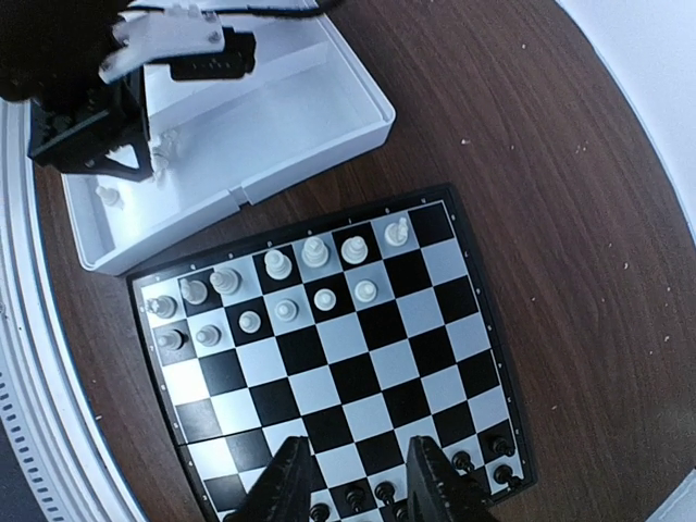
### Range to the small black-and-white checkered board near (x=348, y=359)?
about 26.7 centimeters

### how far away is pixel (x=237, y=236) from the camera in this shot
about 29.0 centimeters

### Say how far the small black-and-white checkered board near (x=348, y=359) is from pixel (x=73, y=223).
about 24.5 centimeters

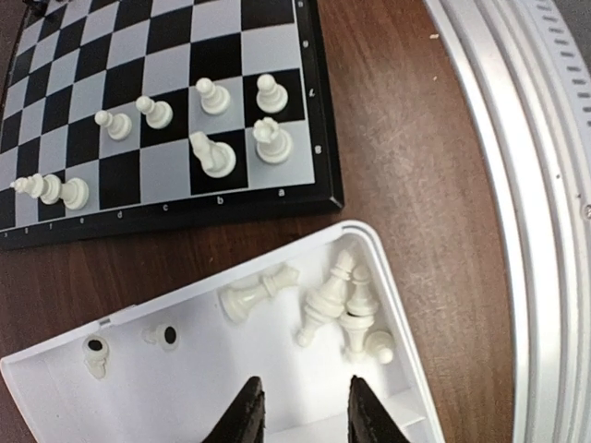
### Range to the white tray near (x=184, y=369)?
about 16.6 centimeters

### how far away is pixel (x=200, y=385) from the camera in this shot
about 16.5 centimeters

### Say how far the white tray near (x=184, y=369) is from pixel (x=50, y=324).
about 12.5 centimeters

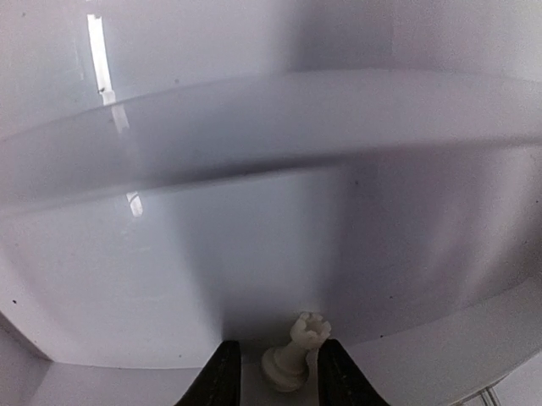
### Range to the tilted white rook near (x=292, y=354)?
about 8.2 centimeters

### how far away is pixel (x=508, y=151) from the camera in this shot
about 6.0 centimeters

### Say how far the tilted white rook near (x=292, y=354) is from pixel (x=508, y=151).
about 8.8 centimeters

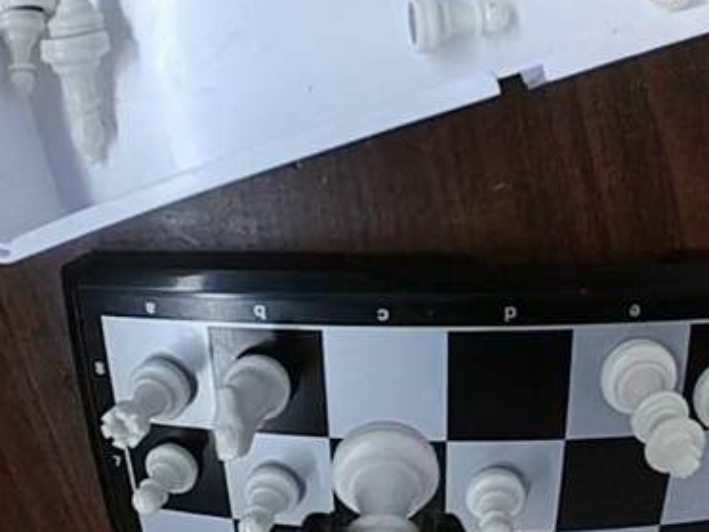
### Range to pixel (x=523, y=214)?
about 16.6 centimeters

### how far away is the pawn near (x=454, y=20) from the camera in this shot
about 14.4 centimeters

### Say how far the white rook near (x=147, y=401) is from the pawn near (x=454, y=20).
about 12.3 centimeters

